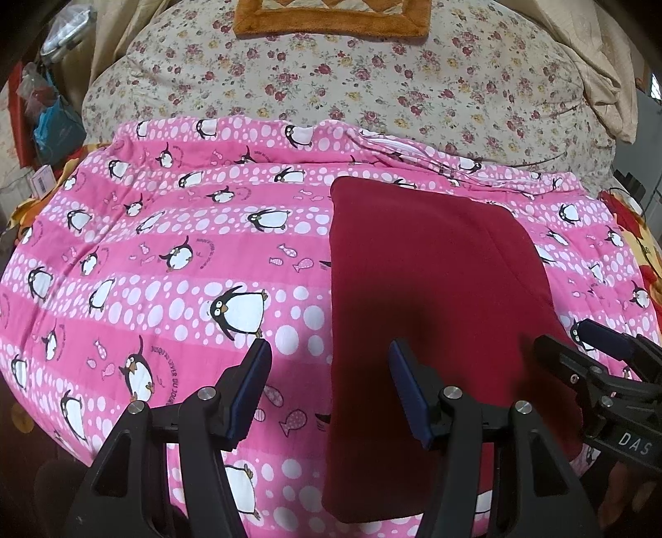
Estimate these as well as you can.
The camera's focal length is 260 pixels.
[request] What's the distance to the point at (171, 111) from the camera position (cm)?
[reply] 39.1
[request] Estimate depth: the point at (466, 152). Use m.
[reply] 0.390
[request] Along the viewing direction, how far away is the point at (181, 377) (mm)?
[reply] 168
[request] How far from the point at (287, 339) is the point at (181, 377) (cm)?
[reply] 9.6
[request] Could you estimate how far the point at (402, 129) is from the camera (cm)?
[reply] 39.1
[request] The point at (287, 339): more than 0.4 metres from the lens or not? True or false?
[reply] false
